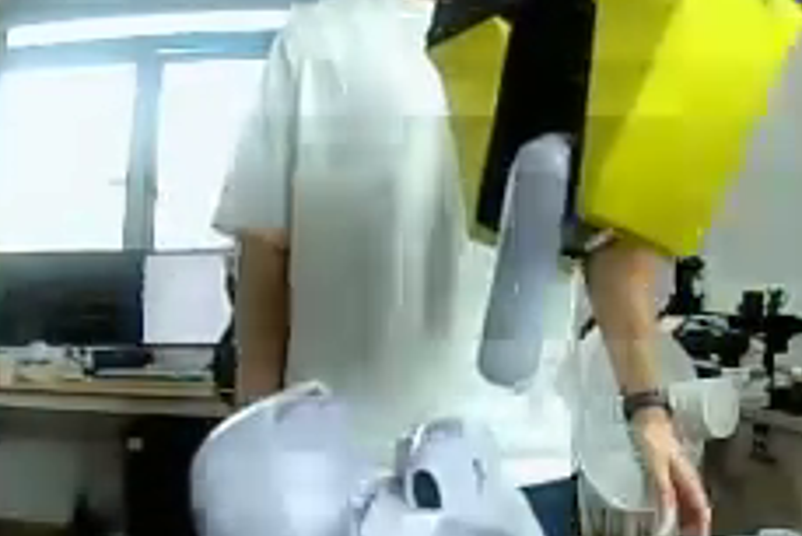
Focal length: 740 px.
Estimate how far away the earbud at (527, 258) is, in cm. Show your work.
Physical size ~ 3.4 cm
Opposite edges: (506, 388), (548, 136)
Apparent size = sqrt((548 - 506)**2 + (388 - 136)**2) = 255 px
Depth = focal length * physical size / apparent size = 740 * 3.4 / 255 = 9.9 cm
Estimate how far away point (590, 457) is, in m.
1.157
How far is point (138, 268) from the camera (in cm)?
244.2
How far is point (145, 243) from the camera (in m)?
2.876
